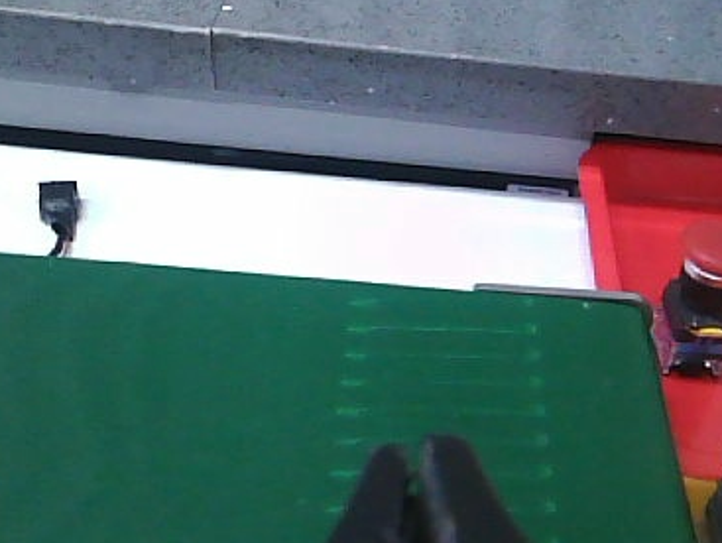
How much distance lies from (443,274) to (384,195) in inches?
3.10

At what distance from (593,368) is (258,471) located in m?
0.141

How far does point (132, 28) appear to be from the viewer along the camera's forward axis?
1.766 feet

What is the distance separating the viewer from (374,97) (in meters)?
0.550

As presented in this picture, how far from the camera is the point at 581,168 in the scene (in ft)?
1.877

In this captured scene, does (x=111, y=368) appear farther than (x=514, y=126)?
No

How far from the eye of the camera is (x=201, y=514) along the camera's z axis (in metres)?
0.332

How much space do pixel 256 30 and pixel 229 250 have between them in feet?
0.404

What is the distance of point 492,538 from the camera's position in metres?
0.089

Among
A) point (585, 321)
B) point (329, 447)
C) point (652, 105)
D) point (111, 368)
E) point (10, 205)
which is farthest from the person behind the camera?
point (10, 205)

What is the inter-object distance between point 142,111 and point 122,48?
56 mm

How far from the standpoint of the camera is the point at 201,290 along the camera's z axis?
0.413 metres

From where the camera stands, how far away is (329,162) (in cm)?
61.2

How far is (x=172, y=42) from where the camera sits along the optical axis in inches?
21.29

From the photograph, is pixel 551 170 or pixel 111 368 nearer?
pixel 111 368

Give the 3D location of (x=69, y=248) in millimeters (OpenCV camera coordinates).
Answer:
(-159, -13, 543)

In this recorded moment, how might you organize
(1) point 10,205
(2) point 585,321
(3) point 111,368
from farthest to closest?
1. (1) point 10,205
2. (2) point 585,321
3. (3) point 111,368

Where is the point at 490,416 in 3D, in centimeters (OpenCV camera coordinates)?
(5.0, 5.5, 36.9)

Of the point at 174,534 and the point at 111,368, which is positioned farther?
the point at 111,368

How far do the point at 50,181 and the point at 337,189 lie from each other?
0.541ft

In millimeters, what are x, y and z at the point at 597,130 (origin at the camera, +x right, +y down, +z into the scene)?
(136, -81, 550)

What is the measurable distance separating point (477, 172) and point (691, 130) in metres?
0.132

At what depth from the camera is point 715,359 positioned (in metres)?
0.469
